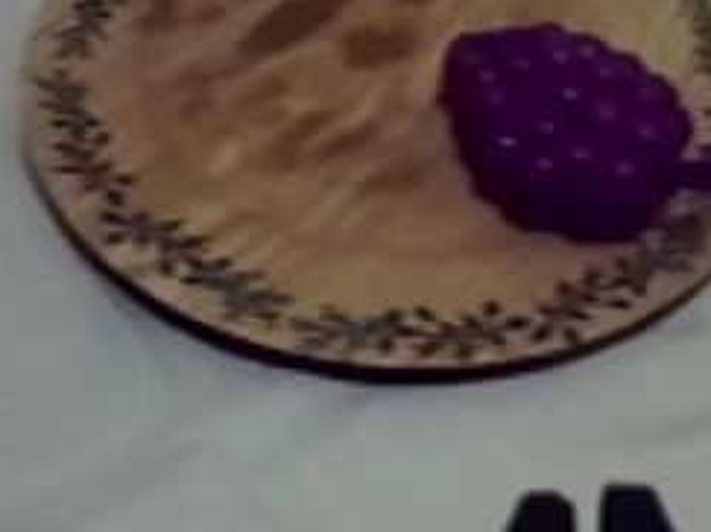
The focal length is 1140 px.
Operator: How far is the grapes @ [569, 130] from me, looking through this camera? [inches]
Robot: About 14.7 in from the camera.
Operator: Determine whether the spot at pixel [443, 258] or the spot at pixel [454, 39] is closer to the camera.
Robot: The spot at pixel [443, 258] is closer to the camera.
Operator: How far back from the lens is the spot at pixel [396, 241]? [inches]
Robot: Maybe 15.3 in.
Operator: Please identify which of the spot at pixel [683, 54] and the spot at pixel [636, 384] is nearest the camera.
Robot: The spot at pixel [636, 384] is closest.
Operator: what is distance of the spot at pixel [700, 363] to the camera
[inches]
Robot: Roughly 14.4 in from the viewpoint.
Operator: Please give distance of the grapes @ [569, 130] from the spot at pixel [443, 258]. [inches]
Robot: Straight line: 2.4 in.
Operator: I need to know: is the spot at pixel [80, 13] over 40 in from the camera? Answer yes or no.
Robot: no
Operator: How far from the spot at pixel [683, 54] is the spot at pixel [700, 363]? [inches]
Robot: I get 5.9 in.
